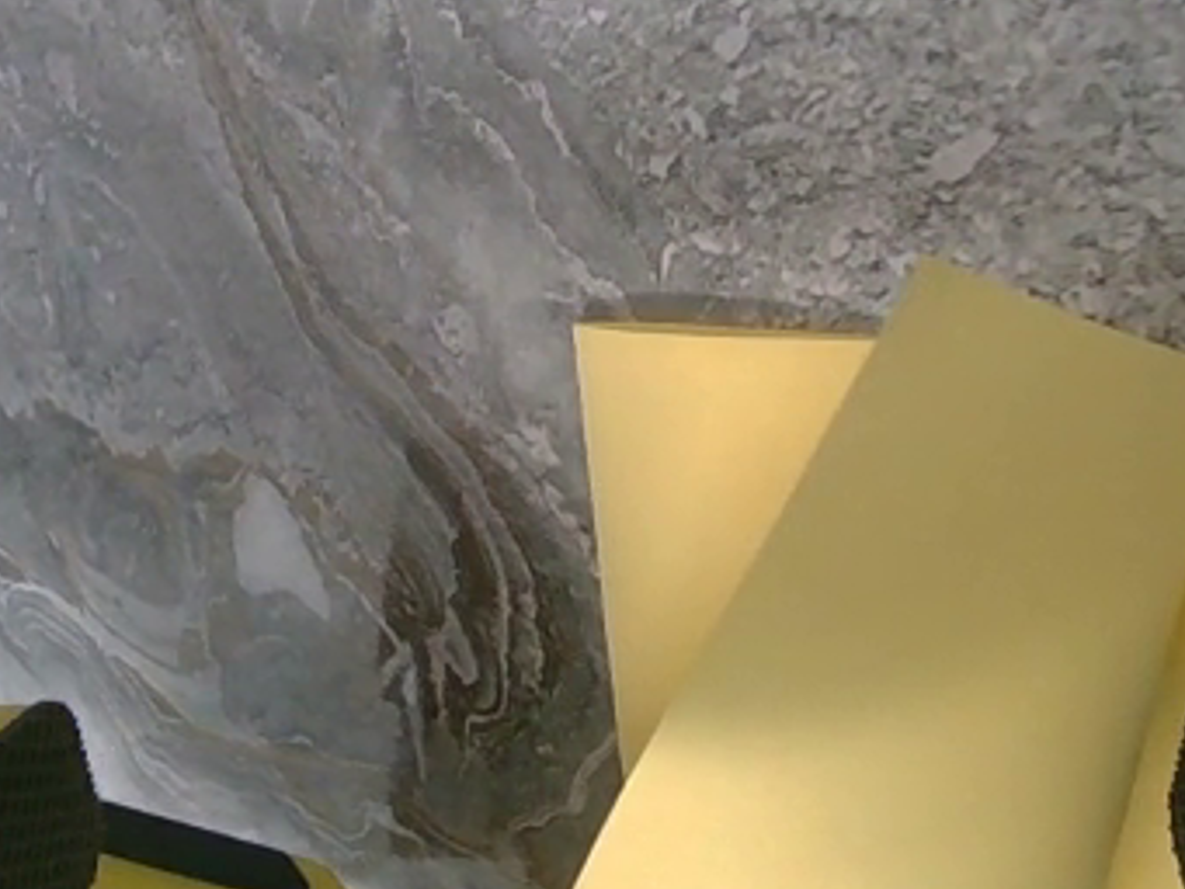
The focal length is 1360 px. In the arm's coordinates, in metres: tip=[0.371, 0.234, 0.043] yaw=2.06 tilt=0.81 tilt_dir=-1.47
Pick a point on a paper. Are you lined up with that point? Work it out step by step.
Paper: at (849, 873)
Where the gripper would land if lowered straight down: (747, 696)
Offset right in the image ≈ 0.006 m
Offset up in the image ≈ -0.014 m
Image right, in the arm's axes = (cos(yaw), sin(yaw)) = (cos(2.06), sin(2.06)) = (-0.470, 0.883)
Image up, in the arm's axes = (-sin(yaw), cos(yaw)) = (-0.883, -0.470)
Move = offset right × image right + offset up × image up = 0.006 × (-0.470, 0.883) + (-0.014) × (-0.883, -0.470) = (0.010, 0.012) m
Target = tip + move = (0.371, 0.234) + (0.010, 0.012) = (0.381, 0.246) m
Distance to move = √(0.010² + 0.012²) = 0.016 m
Lined up (within 0.02 m)? 0.016 < 0.02, so yes
